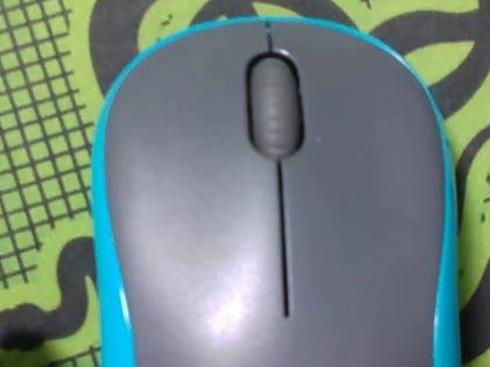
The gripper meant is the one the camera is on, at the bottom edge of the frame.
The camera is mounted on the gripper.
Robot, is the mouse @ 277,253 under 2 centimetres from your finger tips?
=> no
